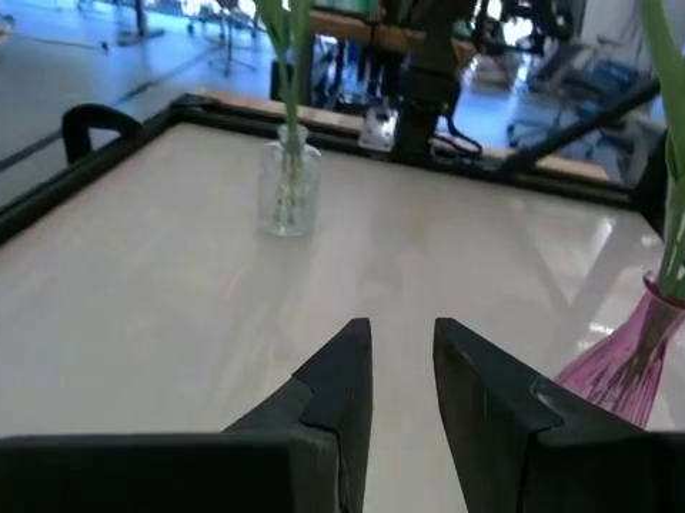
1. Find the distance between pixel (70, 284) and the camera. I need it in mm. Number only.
398
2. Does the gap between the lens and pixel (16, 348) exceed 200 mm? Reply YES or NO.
YES
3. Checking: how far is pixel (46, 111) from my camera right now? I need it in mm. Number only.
2609
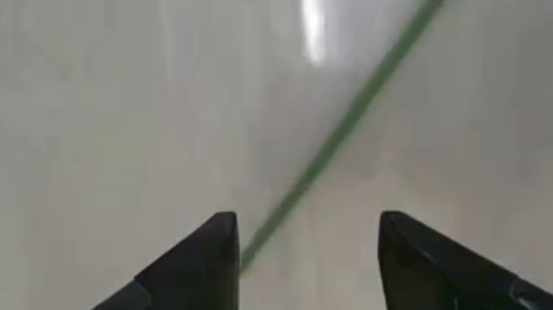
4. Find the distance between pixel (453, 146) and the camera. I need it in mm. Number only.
155
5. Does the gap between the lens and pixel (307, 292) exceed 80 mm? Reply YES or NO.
YES
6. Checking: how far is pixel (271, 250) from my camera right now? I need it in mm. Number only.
180
